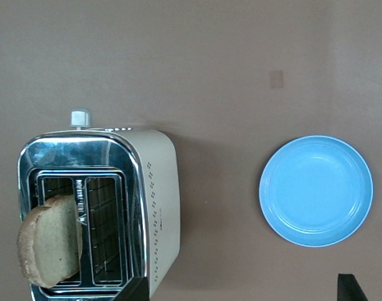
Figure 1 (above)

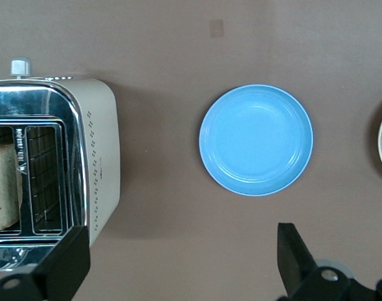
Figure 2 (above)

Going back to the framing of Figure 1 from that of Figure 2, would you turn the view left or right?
left

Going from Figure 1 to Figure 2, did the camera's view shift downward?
yes

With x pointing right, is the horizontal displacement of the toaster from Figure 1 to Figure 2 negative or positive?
negative

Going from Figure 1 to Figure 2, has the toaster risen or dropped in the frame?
risen

